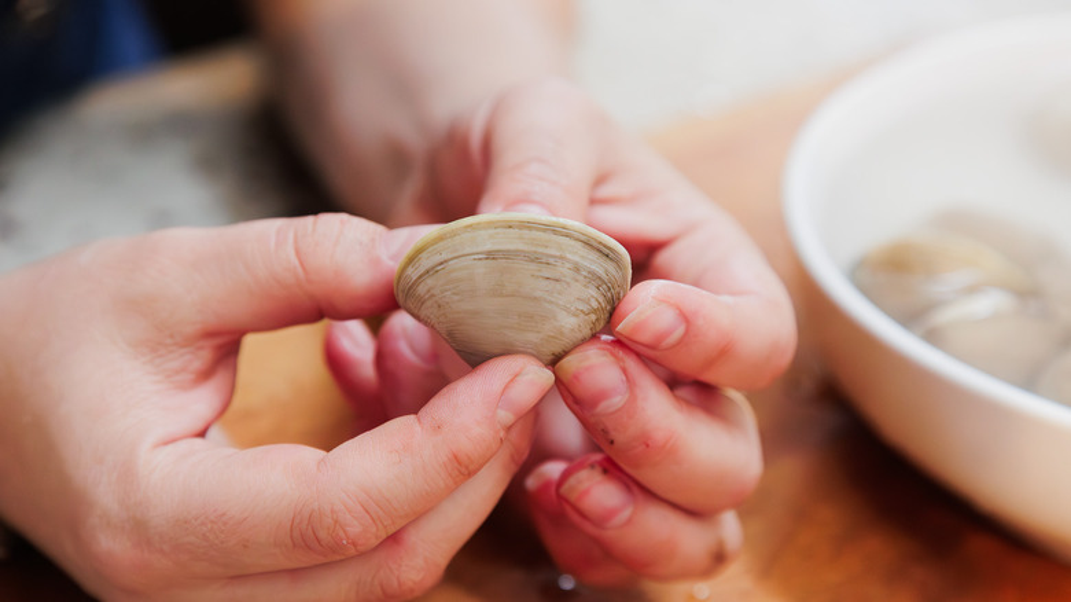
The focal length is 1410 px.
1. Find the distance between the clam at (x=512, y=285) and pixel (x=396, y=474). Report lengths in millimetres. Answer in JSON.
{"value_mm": 50}
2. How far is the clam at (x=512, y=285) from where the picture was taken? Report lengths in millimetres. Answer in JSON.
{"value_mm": 288}
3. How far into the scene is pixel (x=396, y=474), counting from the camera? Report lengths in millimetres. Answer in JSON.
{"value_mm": 303}
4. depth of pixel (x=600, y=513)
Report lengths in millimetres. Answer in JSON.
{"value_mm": 348}
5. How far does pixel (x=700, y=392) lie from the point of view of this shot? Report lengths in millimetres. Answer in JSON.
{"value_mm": 363}
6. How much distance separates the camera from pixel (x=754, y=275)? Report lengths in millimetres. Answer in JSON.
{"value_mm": 358}
